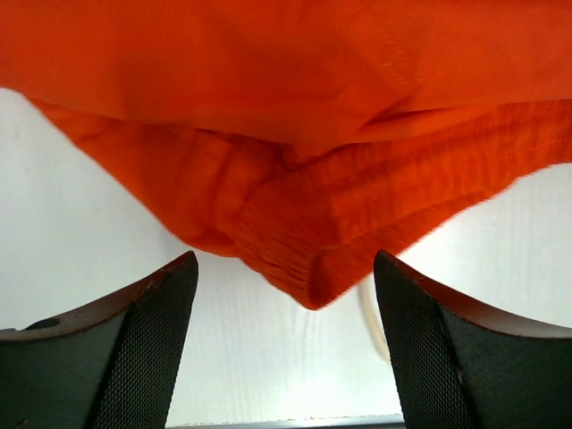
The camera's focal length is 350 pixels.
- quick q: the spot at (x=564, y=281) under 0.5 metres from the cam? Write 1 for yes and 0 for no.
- 1
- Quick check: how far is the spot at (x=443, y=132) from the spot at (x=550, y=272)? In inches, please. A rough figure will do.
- Approximately 5 inches.
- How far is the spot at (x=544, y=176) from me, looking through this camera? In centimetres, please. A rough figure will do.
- Approximately 21 centimetres.
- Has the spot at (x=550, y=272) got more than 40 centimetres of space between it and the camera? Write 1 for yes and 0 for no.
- 0
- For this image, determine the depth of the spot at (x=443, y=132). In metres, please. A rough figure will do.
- Approximately 0.18 metres.
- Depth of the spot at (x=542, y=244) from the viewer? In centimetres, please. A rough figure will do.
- Approximately 21 centimetres.
